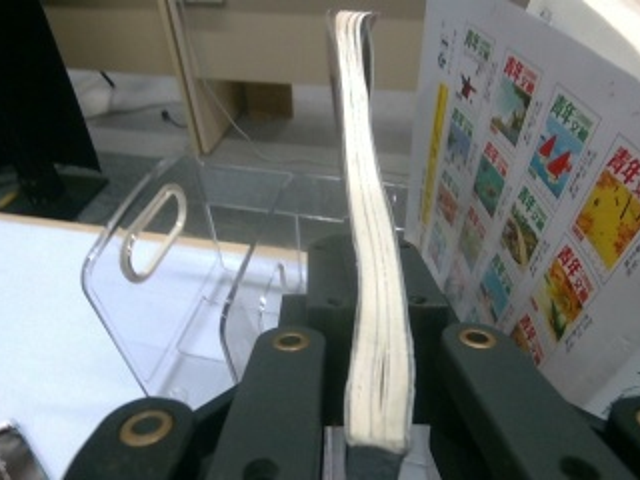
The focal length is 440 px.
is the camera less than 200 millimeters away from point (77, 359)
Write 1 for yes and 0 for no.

0

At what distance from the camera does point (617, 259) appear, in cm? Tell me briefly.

The z-distance from the camera to point (617, 259) is 11.9 centimeters.

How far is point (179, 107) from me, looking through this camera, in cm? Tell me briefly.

Point (179, 107) has a depth from the camera of 207.6 centimeters.

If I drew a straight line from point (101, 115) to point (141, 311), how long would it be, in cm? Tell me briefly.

A straight line from point (101, 115) to point (141, 311) would be 210.0 centimeters long.

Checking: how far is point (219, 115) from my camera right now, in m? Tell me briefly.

Point (219, 115) sits 1.787 meters from the camera.

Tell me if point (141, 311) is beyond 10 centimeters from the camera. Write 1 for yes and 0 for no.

1

